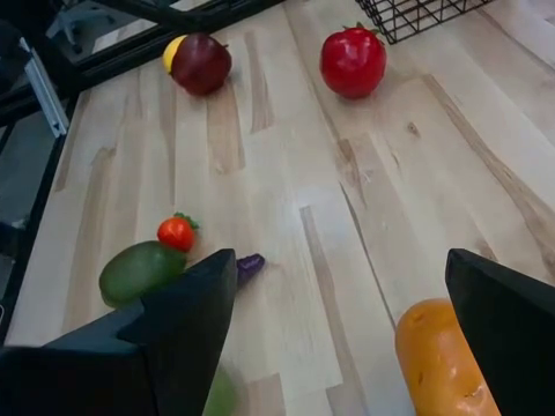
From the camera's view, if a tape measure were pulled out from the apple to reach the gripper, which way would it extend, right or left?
right
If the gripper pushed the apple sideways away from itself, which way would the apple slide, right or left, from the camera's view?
left
